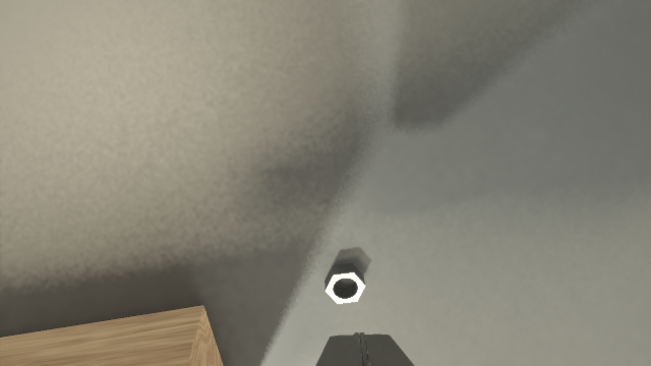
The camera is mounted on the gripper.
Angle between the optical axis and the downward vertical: 24°
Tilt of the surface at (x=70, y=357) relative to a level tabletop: 90°
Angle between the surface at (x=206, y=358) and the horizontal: 90°
